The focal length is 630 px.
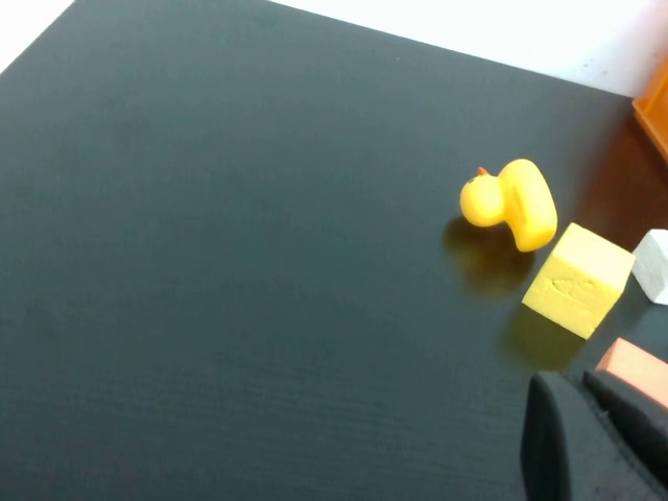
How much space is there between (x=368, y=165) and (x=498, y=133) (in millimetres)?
130

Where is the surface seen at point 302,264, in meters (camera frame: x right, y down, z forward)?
(-0.014, 0.002, 0.313)

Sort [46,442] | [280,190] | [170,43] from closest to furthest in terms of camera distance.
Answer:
[46,442] < [280,190] < [170,43]

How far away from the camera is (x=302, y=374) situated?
0.264m

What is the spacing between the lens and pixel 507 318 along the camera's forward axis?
320mm

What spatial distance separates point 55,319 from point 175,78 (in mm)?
214

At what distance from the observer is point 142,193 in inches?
12.76

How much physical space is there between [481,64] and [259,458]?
43.7cm

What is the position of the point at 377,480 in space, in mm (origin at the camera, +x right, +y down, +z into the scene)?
(18, 82, 236)

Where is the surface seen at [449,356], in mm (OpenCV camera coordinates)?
(55, 45, 291)

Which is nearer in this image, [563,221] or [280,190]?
[280,190]

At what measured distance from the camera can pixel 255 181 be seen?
0.354m

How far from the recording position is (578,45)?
56.2cm

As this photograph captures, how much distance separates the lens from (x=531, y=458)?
4.27 inches

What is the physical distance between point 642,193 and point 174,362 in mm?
359

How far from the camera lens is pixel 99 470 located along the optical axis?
0.706ft

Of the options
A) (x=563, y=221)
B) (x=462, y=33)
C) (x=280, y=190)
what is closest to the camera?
(x=280, y=190)

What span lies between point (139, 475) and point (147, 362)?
0.157 ft

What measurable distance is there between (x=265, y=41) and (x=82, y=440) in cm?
35.5

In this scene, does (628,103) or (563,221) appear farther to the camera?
(628,103)

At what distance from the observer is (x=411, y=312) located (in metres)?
0.306

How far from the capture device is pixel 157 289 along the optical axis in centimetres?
27.9

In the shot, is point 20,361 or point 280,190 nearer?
point 20,361
